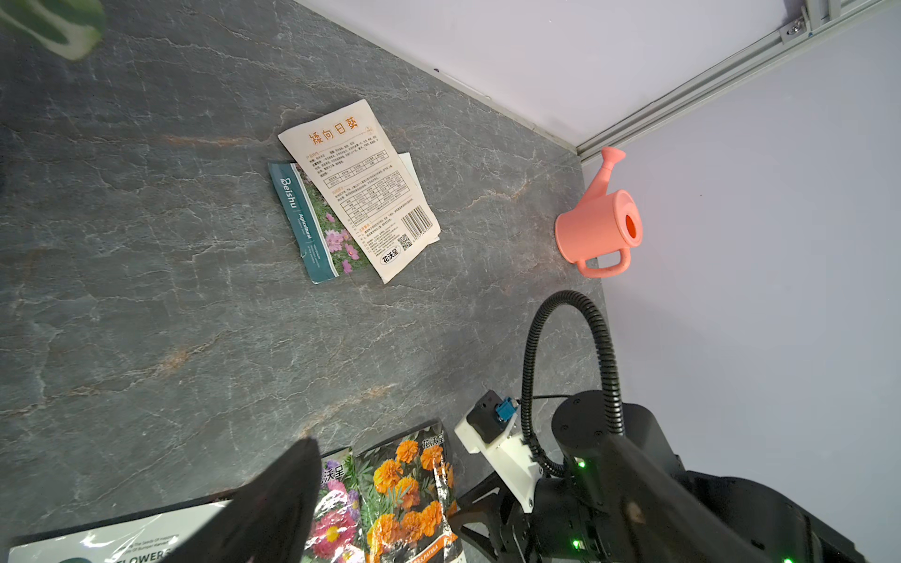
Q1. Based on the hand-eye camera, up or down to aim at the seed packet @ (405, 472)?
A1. Down

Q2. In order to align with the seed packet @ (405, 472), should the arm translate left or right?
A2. Left

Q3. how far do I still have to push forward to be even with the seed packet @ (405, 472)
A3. 14.5 centimetres

